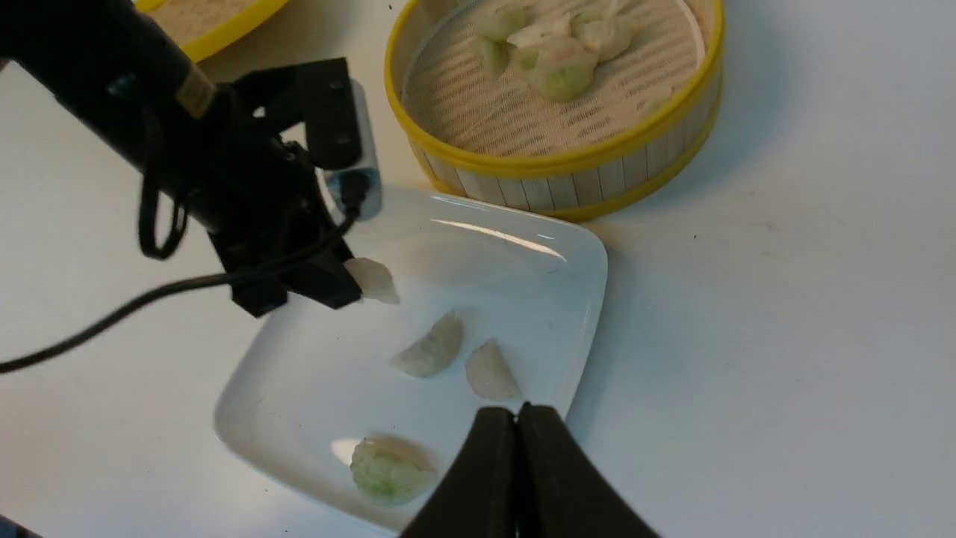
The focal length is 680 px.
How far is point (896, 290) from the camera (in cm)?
43.2
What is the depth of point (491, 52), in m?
0.562
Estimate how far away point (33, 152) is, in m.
0.703
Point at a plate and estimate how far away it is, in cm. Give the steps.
Position in the image: (523, 255)
Opposite edges: (329, 506), (512, 210)
Apparent size = sqrt((512 - 329)^2 + (506 - 210)^2) = 348 px
Physical size: about 24.1 cm
Distance = focal length * physical size / apparent size = 680 * 24.1 / 348 = 47.1 cm
